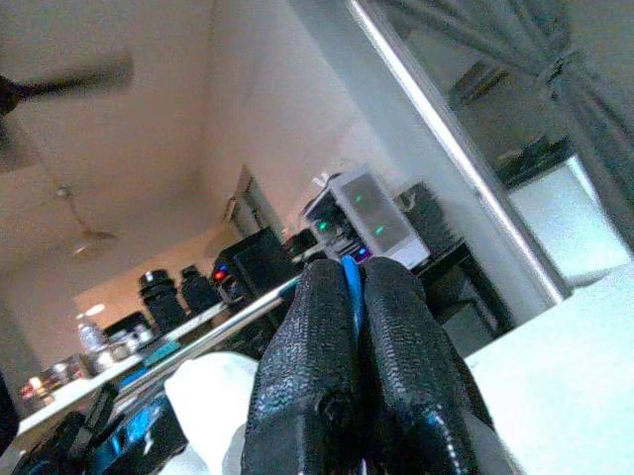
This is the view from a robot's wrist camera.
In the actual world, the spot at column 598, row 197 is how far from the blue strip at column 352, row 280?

~53.8 in.

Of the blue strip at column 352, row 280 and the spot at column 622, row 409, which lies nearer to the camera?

The blue strip at column 352, row 280.

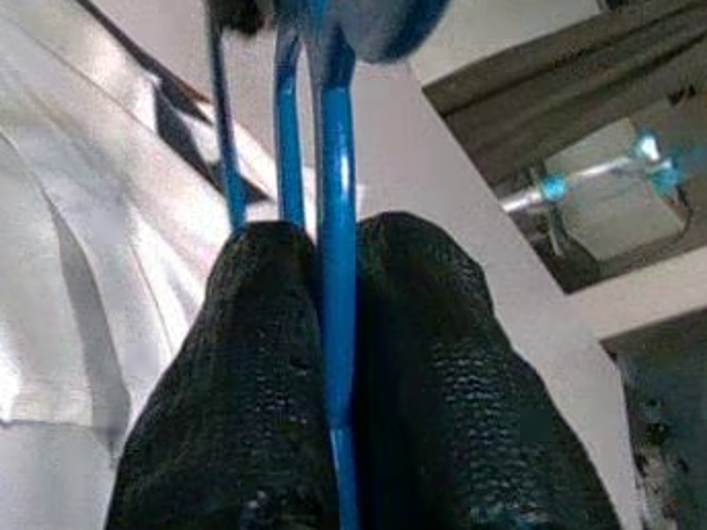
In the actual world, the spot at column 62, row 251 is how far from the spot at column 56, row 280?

~0.4 in.

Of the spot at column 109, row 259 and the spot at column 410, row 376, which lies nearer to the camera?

The spot at column 410, row 376.

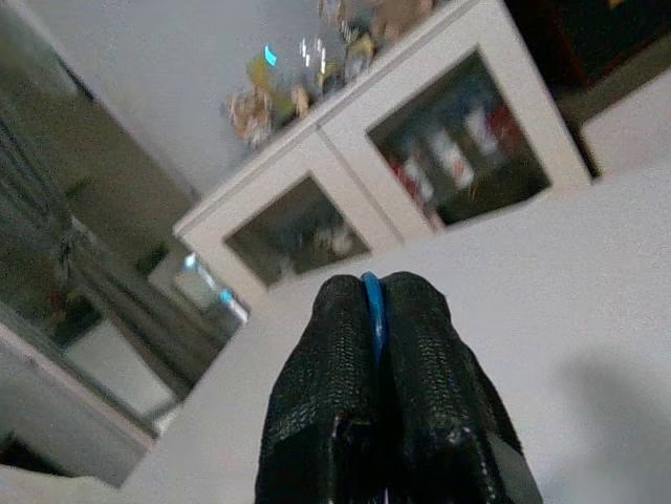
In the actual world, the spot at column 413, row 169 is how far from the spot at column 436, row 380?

~34.3 in.

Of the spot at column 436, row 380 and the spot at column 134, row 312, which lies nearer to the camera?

The spot at column 436, row 380.

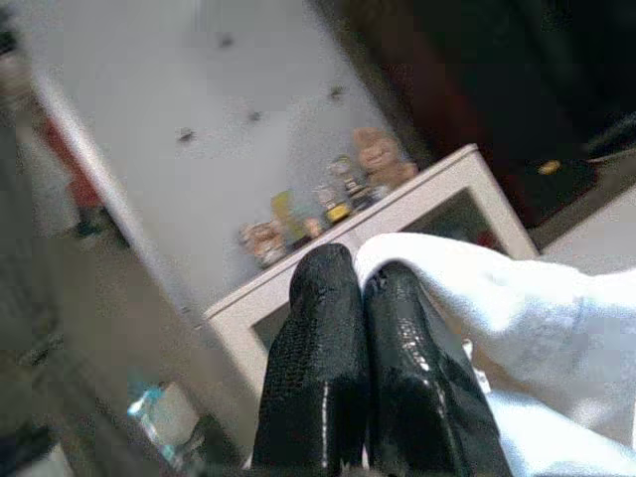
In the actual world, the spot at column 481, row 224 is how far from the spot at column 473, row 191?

~3.4 in.

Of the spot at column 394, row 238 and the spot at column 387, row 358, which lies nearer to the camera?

The spot at column 387, row 358.

